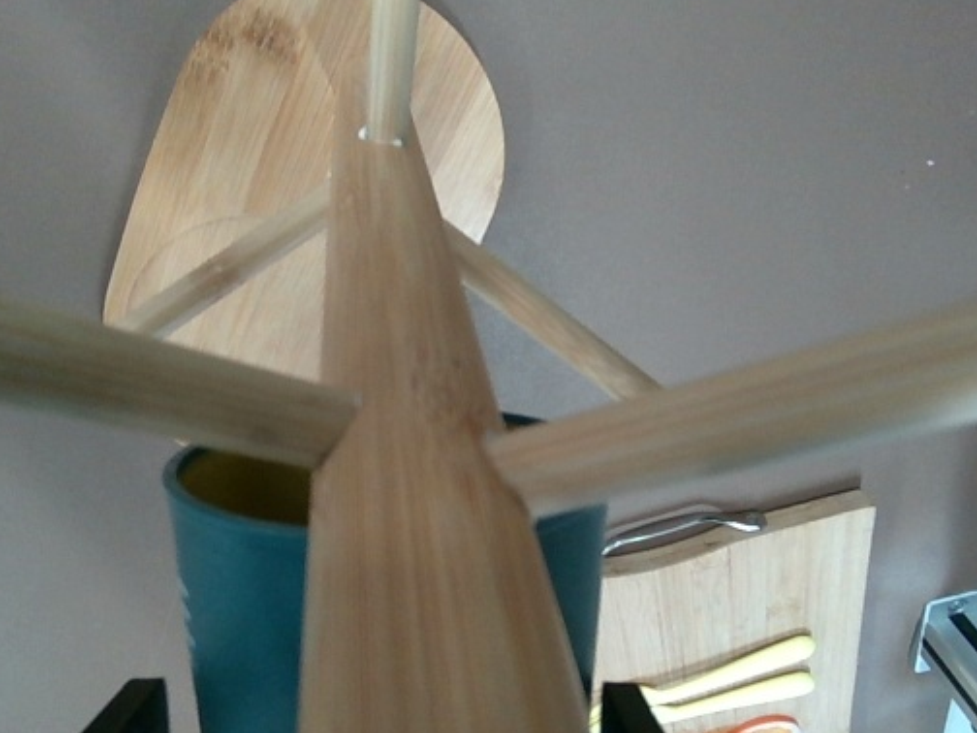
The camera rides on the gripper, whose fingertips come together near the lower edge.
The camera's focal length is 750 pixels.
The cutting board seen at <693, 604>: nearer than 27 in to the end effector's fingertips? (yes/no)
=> Yes
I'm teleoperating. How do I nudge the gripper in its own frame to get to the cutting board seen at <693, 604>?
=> 6.6 in to the right, 2.4 in down and 11.3 in forward
